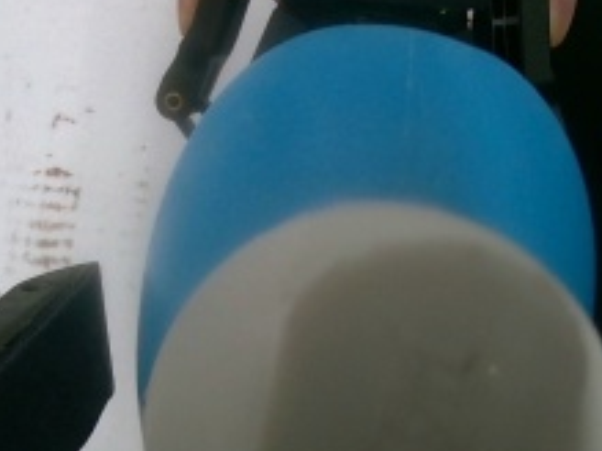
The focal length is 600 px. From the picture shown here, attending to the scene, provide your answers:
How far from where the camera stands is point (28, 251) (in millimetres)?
379

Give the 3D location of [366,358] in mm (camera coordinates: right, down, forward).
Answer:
(7, 15, 65)

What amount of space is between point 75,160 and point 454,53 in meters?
0.323

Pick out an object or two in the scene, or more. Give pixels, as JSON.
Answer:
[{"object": "white cap", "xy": [383, 402]}]

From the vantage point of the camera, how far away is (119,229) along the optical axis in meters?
0.378

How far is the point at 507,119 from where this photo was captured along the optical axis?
3.96 inches

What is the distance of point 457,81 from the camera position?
0.101 m

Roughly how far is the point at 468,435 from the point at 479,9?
0.116 m

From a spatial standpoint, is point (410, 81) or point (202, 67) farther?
point (202, 67)

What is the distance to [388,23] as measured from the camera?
15.2 cm

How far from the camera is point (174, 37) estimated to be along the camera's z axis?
0.378 meters

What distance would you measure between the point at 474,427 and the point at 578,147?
45.2cm

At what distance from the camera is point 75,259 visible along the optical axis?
37.9 centimetres

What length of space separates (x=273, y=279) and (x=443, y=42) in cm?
5.4

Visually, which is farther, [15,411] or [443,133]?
[443,133]

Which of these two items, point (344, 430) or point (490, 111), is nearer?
point (344, 430)

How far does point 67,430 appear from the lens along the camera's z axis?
0.271 ft

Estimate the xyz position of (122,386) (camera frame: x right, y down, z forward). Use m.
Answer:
(-0.114, 0.103, 0.378)
